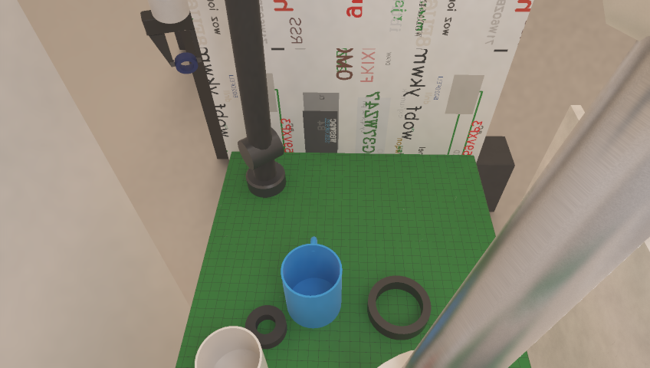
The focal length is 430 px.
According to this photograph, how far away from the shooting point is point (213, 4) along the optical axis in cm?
71.2

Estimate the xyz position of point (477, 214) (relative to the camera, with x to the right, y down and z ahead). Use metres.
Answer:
(0.299, 0.059, 0.839)

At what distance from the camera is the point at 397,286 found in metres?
0.729

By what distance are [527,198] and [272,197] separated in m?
0.646

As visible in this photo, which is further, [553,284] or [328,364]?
[328,364]

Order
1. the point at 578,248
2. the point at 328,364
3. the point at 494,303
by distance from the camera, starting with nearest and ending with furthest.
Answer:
the point at 578,248
the point at 494,303
the point at 328,364

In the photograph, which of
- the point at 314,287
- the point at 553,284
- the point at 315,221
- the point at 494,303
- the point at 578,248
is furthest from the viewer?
the point at 315,221

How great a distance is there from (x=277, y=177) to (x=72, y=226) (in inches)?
17.73

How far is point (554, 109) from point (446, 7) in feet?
7.009

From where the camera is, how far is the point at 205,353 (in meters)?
0.607

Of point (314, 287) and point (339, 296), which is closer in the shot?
point (339, 296)

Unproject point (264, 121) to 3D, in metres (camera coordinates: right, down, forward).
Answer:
(-0.104, -0.108, 0.743)

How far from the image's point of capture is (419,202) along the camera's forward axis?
861mm

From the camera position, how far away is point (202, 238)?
6.376 feet

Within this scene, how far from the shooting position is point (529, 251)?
26.8cm

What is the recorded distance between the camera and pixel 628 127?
0.207 metres

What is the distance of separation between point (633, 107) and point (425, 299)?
54.2cm

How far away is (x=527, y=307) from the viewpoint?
0.284 meters

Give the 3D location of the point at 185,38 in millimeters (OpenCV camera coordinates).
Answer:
(-567, -592, 1750)

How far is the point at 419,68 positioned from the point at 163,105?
2148 millimetres

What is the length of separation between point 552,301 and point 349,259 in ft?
1.690

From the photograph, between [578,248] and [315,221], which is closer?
[578,248]

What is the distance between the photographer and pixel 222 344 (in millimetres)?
638
